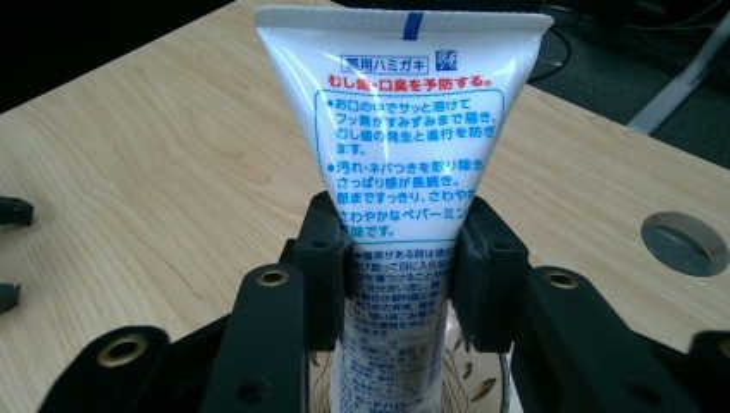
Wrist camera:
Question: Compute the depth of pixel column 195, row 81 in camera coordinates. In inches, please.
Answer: 15.6

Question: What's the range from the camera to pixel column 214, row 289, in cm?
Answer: 25.1

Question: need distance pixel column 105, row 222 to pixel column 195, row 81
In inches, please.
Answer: 7.1

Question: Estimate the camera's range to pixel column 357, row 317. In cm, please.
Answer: 9.1

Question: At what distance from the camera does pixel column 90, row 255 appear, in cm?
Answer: 27.5

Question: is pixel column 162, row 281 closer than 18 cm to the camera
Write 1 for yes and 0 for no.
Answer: 0

